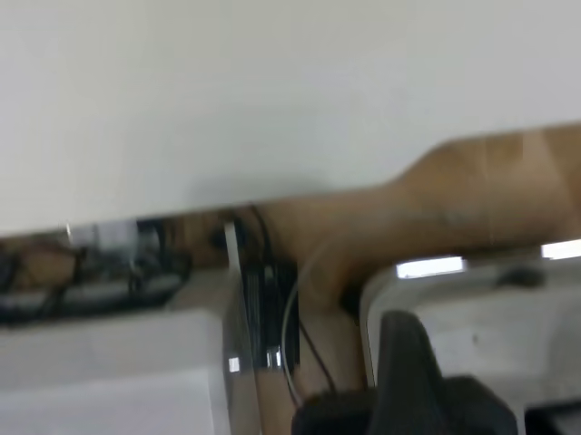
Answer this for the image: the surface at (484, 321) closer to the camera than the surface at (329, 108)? no
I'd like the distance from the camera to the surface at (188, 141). 38.7 centimeters
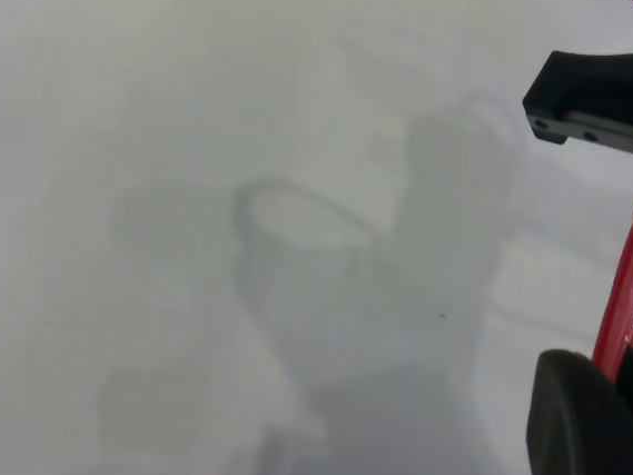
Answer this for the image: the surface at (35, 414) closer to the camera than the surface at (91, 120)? yes
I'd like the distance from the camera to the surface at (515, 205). 36.4 centimeters
